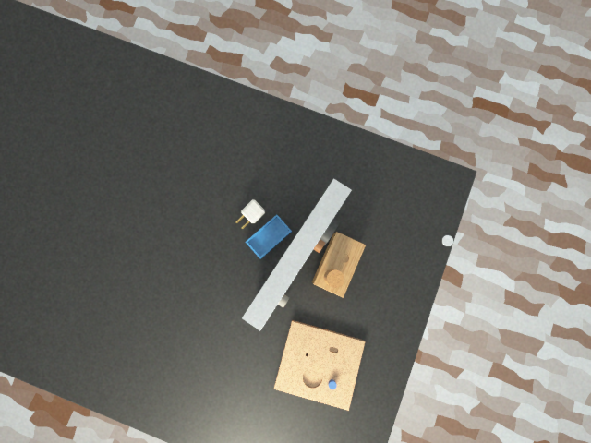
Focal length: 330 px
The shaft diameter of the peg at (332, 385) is 1.2 cm.
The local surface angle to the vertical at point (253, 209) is 89 degrees.
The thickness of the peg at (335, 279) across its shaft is 2.3 cm.
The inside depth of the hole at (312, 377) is 0.5 cm.
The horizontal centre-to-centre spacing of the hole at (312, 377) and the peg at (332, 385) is 3.0 cm.
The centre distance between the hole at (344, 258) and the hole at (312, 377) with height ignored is 18.3 cm.
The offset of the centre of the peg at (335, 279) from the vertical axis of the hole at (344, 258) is 3.4 cm.
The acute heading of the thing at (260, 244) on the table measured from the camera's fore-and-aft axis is 47 degrees.
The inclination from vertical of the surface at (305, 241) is 90 degrees.
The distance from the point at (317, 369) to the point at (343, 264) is 16.7 cm.
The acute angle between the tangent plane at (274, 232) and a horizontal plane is 0 degrees.
